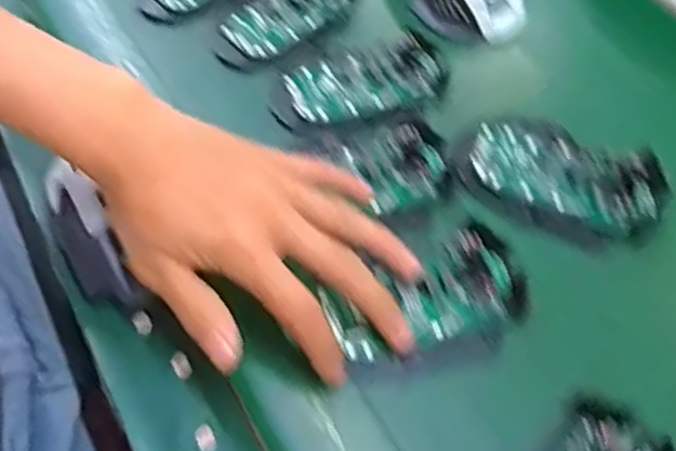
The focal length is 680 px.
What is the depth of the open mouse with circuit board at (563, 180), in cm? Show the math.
Opposite edges: (455, 153), (665, 211)
Actual size ≈ 12.7 cm
Apparent size = √((665 − 455)² + (211 − 153)²) = 218 px
Distance from the camera = focal length × actual size / apparent size = 680 × 12.7 / 218 = 39.6 cm
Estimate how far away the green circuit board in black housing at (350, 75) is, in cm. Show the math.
Opposite edges: (272, 110), (446, 63)
Actual size ≈ 11.9 cm
Apparent size = √((446 − 272)² + (110 − 63)²) = 180 px
Distance from the camera = focal length × actual size / apparent size = 680 × 11.9 / 180 = 45.0 cm
